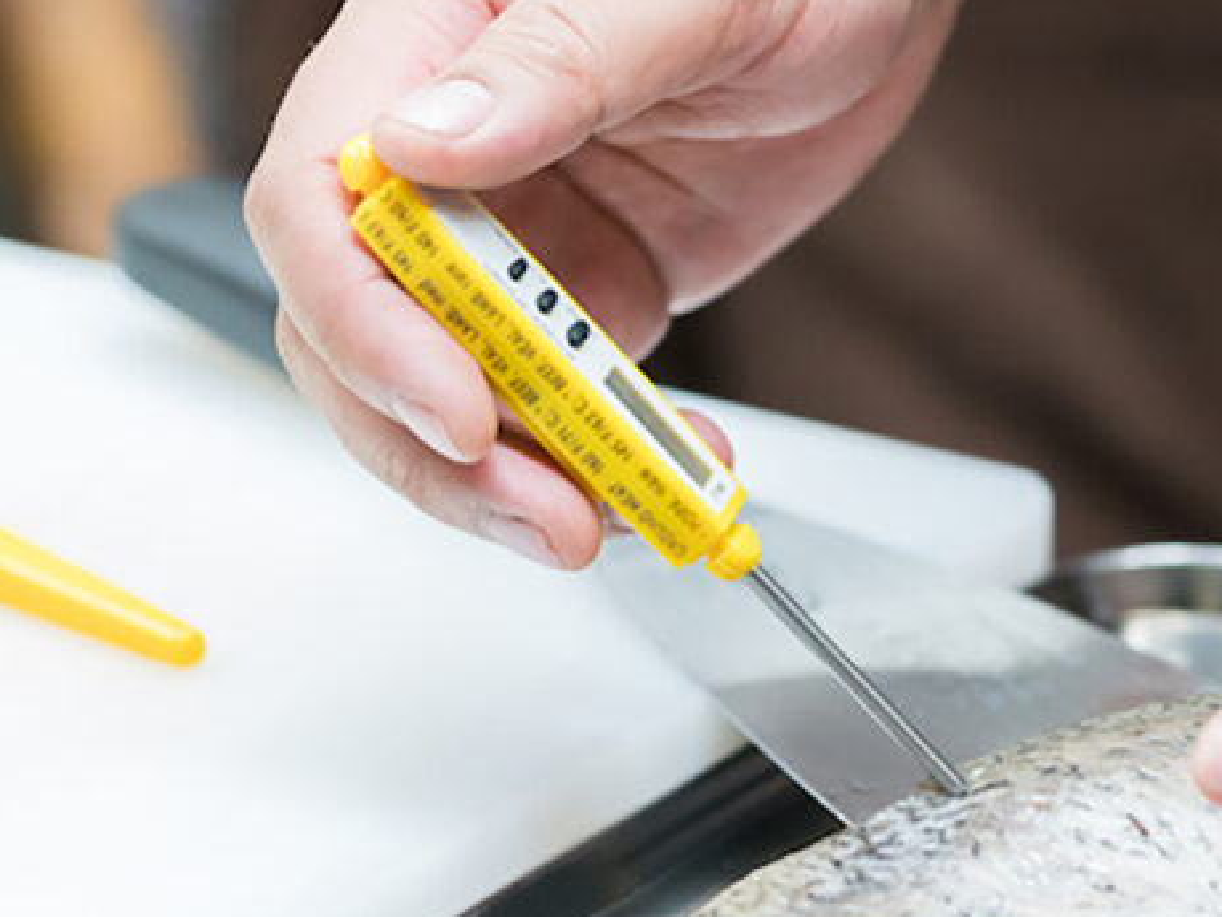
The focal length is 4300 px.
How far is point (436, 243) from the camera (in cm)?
62.2
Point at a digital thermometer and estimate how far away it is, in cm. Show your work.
Location: (585, 400)
Edges: (346, 150), (960, 793)
Apparent size = sqrt((960 - 346)^2 + (793 - 150)^2) = 889 px
True size: about 13.0 cm
Depth = focal length * true size / apparent size = 4300 * 13.0 / 889 = 62.9 cm
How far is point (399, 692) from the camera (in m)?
0.710
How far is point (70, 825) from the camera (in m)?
0.652
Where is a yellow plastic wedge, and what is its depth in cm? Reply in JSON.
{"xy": [3, 567], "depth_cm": 72.0}
